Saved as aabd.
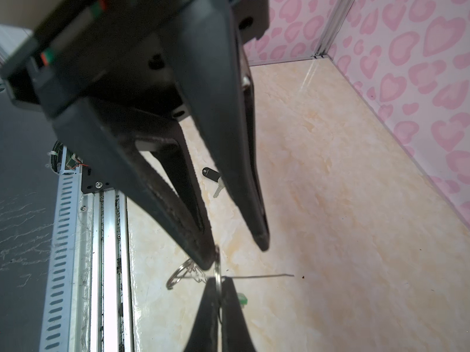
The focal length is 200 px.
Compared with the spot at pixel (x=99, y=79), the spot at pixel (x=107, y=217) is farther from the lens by 31.0 cm.
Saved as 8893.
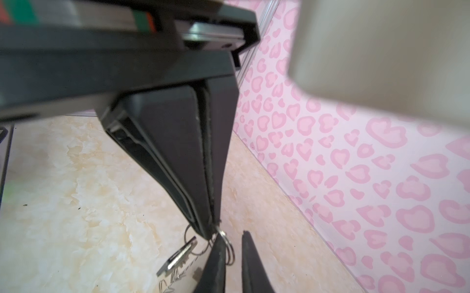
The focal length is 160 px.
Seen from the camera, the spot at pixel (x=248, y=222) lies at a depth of 49.0 cm.
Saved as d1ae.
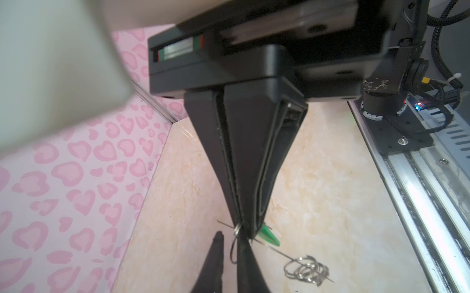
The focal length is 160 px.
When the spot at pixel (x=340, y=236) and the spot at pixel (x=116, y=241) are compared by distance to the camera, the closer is the spot at pixel (x=340, y=236).
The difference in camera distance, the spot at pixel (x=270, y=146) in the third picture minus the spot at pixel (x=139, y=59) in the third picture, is -59.2 cm.
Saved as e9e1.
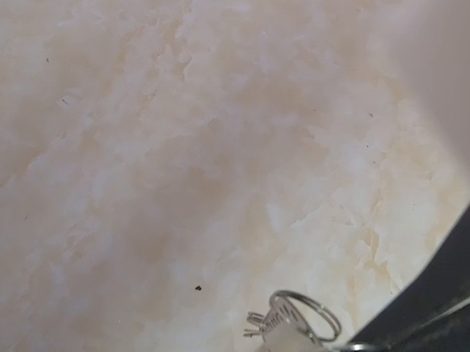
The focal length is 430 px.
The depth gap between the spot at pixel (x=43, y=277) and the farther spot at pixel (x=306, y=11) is 10.1 cm.
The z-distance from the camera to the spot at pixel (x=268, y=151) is 37.8 cm.
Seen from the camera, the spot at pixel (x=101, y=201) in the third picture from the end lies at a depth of 35.8 cm.
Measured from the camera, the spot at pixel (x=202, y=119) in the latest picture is 39.6 cm away.
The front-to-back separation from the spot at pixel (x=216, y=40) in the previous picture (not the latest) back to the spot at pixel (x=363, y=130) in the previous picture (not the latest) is 28.2 cm.
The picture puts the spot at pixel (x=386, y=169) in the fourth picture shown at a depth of 36.3 cm.
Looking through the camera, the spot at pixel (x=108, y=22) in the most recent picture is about 45.0 cm away.
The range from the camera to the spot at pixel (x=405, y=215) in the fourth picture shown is 34.5 cm.
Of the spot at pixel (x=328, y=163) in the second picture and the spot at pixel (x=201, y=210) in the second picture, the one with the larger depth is the spot at pixel (x=328, y=163) in the second picture.
